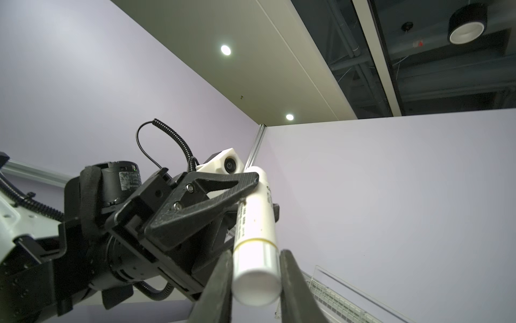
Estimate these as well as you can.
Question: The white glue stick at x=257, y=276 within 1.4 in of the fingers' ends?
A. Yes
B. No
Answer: A. Yes

